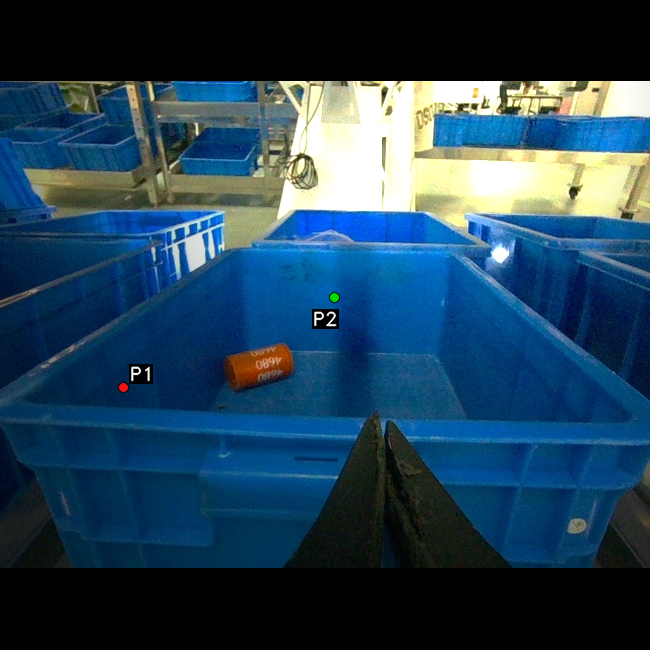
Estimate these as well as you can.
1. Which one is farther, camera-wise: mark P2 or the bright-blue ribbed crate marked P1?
Mark P2.
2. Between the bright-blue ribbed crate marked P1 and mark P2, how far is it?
0.348 meters.
